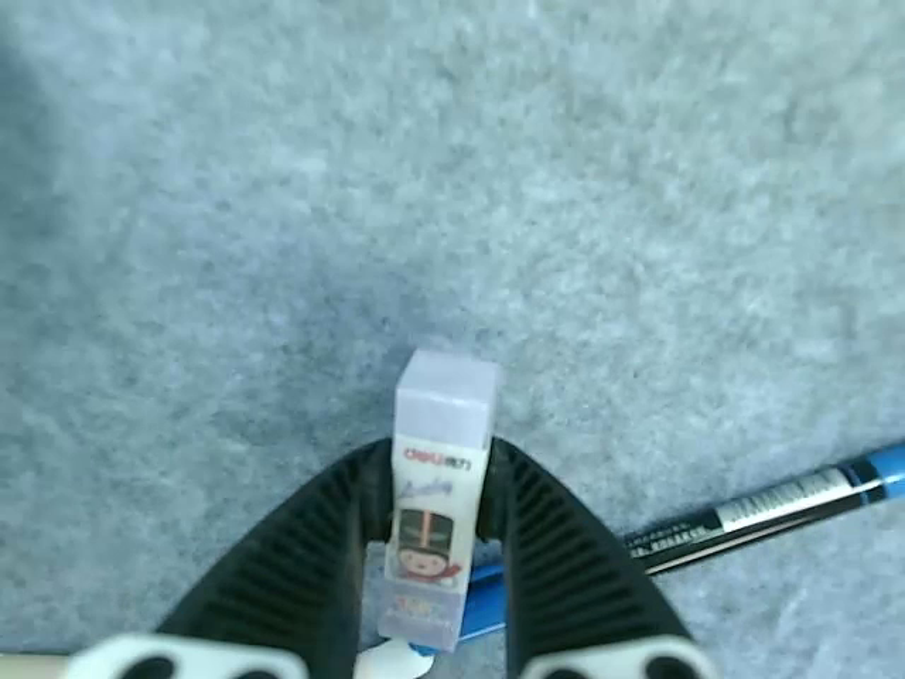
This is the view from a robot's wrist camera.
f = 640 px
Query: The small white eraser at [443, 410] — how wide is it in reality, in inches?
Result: About 0.6 inches
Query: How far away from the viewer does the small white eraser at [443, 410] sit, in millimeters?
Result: About 112 millimeters
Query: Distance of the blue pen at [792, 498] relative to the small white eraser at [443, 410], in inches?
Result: About 3.4 inches
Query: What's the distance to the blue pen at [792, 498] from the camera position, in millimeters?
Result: About 142 millimeters
